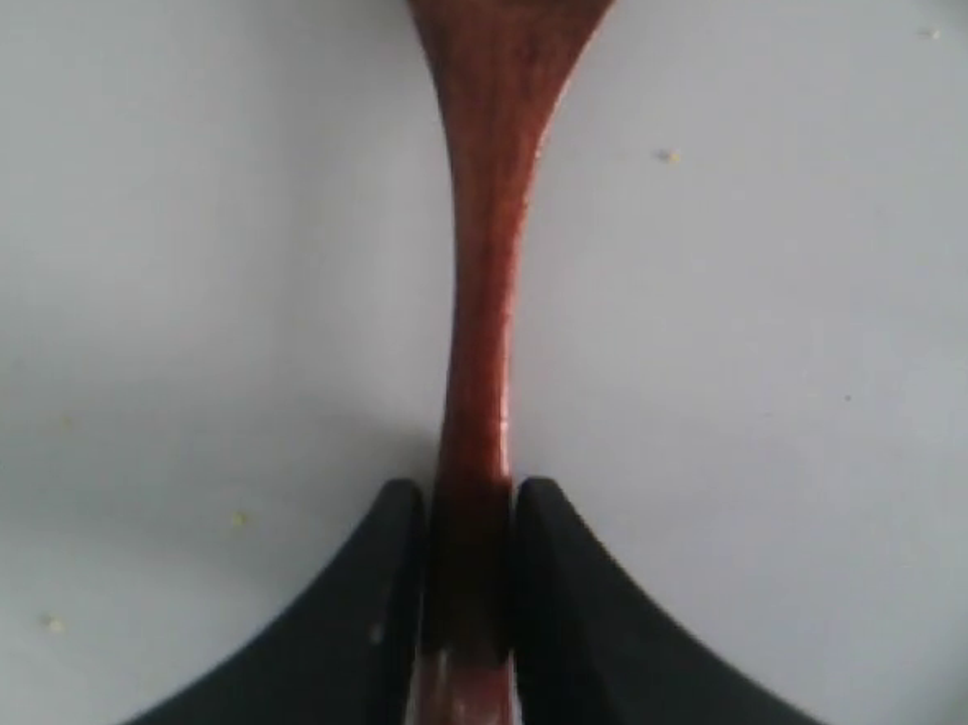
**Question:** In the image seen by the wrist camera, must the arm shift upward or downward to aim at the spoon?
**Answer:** Up

